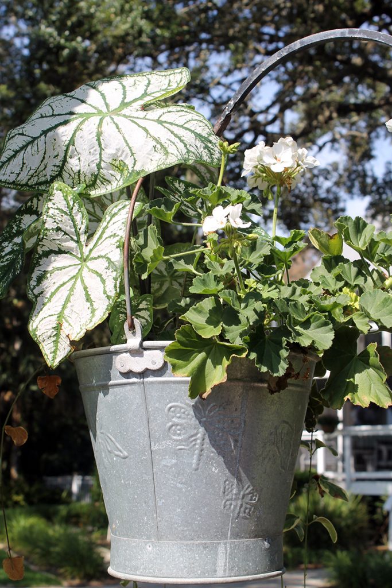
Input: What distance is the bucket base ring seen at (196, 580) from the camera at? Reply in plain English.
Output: About 0.969 m.
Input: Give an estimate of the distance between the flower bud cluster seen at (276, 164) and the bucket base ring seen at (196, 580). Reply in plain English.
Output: roughly 0.488 m
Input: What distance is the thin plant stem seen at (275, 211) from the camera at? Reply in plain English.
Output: The depth is 1.155 m.
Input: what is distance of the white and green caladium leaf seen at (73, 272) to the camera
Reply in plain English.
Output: 1.063 m from the camera.
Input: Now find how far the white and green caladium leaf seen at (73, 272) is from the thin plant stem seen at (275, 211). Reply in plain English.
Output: About 0.267 m.
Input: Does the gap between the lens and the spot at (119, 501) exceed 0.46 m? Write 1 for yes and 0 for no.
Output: 1
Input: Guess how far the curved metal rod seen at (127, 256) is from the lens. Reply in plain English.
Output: 1.030 m from the camera.
